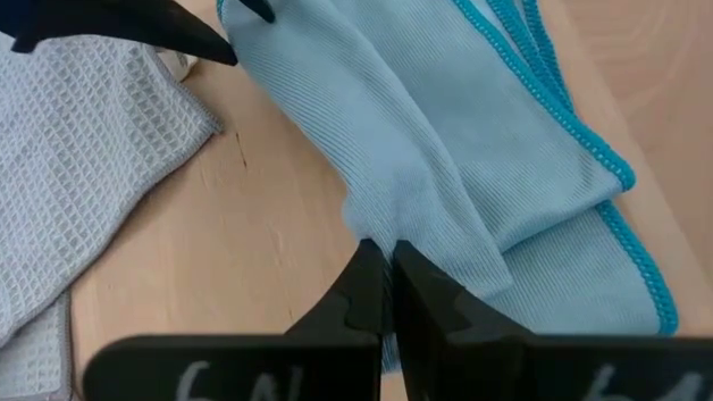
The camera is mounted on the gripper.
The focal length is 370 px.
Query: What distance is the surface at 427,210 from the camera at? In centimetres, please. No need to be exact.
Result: About 12 centimetres.
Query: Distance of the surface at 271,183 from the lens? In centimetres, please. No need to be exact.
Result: Approximately 18 centimetres.
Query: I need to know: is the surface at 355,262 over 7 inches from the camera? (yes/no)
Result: No.
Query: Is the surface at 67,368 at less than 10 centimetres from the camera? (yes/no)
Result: No.
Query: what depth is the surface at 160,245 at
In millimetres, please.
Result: I'd say 201 millimetres.
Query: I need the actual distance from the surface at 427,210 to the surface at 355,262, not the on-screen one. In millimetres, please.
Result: They're about 43 millimetres apart.
